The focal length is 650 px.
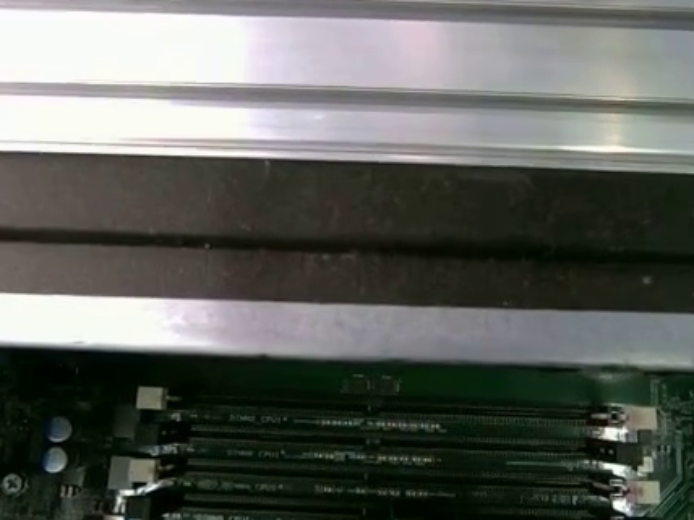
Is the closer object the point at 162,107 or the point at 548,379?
the point at 548,379

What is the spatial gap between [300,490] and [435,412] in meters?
0.048

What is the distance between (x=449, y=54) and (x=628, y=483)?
167mm

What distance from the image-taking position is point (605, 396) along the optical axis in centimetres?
19.7

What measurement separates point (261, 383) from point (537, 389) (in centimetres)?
8.6

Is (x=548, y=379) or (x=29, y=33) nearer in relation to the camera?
(x=548, y=379)

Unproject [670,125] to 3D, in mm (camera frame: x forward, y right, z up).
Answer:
(241, 124, 52)

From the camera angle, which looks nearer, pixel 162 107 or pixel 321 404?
pixel 321 404

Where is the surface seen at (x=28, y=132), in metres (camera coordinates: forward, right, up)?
(0.255, -0.124, 0.050)

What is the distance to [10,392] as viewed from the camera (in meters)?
0.208

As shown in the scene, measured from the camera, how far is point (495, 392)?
0.198 m

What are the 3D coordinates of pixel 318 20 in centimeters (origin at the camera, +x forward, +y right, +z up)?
(25.7, -1.1, 9.5)

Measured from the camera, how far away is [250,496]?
0.196 m

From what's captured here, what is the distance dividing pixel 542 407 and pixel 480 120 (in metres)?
0.112

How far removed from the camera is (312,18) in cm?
25.8

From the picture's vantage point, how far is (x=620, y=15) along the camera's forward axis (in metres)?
0.252

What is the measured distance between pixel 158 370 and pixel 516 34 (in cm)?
18.3

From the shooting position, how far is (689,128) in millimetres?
241

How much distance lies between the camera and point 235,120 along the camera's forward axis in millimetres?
252

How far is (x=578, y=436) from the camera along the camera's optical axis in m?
0.193
